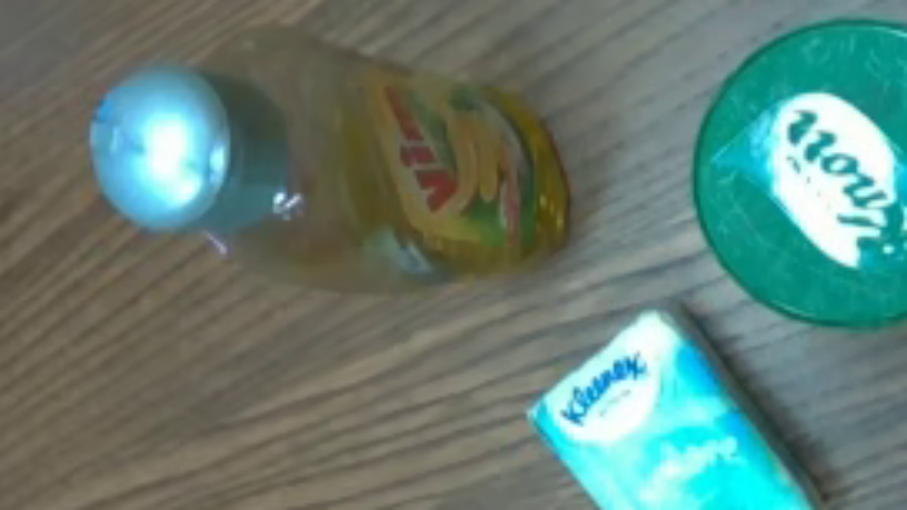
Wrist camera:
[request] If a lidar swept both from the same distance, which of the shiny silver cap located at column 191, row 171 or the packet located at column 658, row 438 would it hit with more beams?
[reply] the packet
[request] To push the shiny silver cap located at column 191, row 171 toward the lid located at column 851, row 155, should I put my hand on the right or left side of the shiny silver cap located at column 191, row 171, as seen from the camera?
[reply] left
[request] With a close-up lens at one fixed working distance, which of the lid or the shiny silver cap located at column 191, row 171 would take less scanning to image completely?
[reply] the shiny silver cap
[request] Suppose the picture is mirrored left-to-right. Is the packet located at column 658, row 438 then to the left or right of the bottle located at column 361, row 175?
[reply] left
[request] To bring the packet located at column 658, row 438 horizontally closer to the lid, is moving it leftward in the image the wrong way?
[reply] yes
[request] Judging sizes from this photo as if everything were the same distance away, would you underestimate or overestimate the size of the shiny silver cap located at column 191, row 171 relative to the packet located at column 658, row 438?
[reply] overestimate
